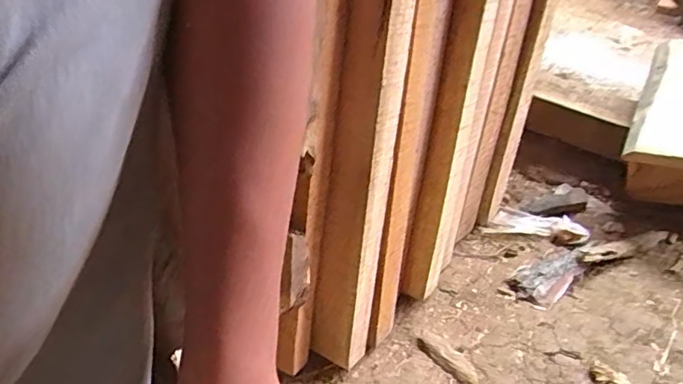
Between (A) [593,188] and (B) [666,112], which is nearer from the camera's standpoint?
(A) [593,188]

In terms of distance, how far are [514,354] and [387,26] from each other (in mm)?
378

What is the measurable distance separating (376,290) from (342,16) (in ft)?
0.898

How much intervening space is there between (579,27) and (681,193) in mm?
718

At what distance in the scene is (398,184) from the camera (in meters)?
0.495

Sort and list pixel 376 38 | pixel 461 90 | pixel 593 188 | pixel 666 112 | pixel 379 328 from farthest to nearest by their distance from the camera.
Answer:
pixel 666 112, pixel 593 188, pixel 379 328, pixel 461 90, pixel 376 38

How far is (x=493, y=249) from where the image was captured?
727 mm

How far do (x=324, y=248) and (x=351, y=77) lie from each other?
6.61 inches

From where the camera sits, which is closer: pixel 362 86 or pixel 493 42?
pixel 362 86

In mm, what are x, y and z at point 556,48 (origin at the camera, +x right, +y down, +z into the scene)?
(487, -326, 1235)

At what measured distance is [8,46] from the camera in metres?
0.162

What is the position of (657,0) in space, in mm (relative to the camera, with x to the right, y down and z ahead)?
(801, -486, 1382)

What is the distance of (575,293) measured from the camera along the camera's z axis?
2.164 ft

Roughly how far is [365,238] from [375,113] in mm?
121

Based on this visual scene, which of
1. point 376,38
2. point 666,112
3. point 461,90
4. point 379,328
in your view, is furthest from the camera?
point 666,112

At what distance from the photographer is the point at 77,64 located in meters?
0.180

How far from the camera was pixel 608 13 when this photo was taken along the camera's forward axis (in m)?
1.374

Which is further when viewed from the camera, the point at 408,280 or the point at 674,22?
the point at 674,22

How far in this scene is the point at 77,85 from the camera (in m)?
0.183

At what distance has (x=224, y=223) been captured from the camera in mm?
234

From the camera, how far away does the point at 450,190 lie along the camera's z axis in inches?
23.03

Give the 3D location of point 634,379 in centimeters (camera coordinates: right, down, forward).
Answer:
(30.0, 19.1, 55.7)

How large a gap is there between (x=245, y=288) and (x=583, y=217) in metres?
0.653
